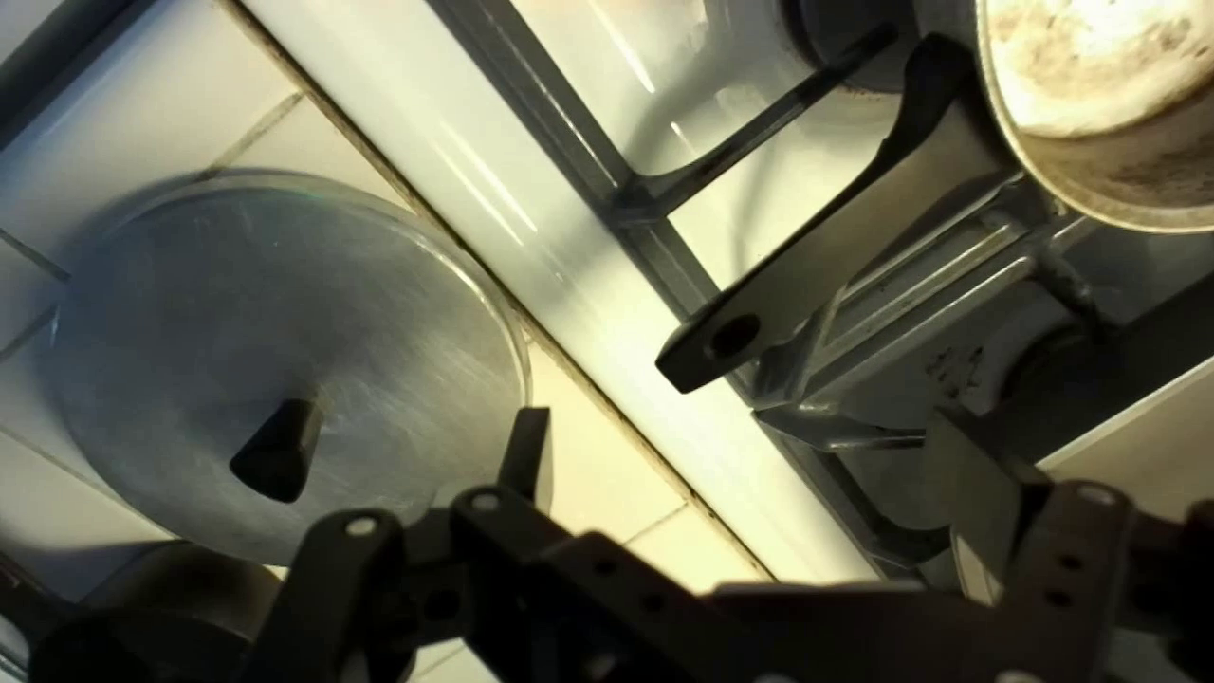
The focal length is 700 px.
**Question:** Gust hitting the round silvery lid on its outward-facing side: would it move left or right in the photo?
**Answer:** Right.

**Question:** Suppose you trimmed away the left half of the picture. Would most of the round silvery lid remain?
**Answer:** No.

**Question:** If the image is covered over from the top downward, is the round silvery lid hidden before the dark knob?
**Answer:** Yes.

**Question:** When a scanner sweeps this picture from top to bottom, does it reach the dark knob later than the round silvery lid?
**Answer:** Yes.

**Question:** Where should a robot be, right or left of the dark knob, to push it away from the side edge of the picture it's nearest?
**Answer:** Left.

